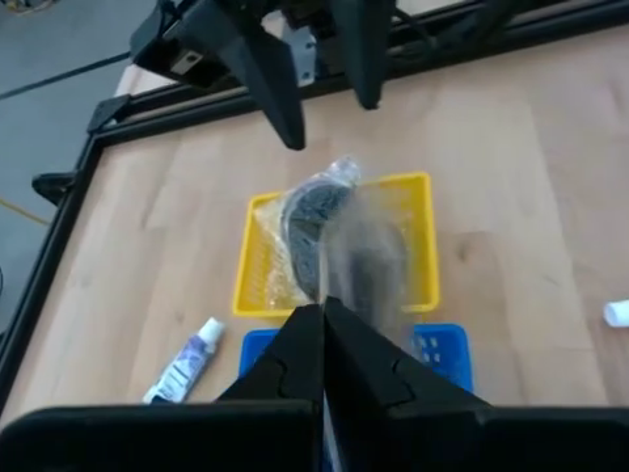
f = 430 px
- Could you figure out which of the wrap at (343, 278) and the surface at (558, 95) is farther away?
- The surface at (558, 95)
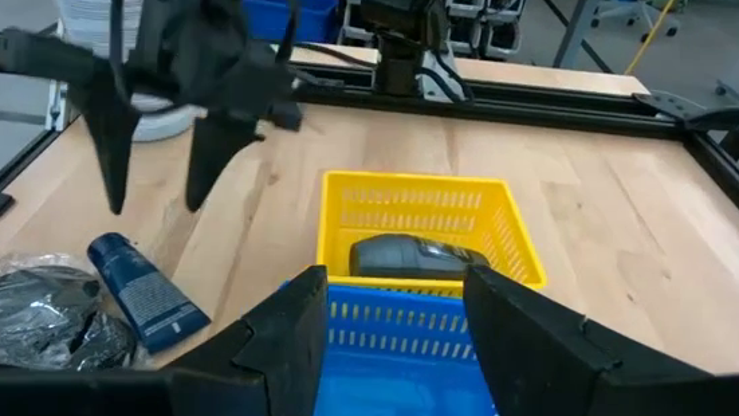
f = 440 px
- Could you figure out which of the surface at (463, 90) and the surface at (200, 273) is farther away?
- The surface at (463, 90)
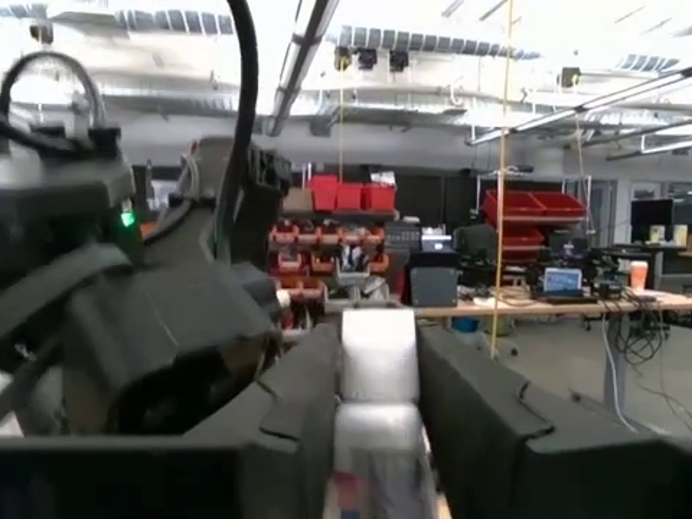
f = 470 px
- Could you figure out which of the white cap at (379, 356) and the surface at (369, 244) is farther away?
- The surface at (369, 244)
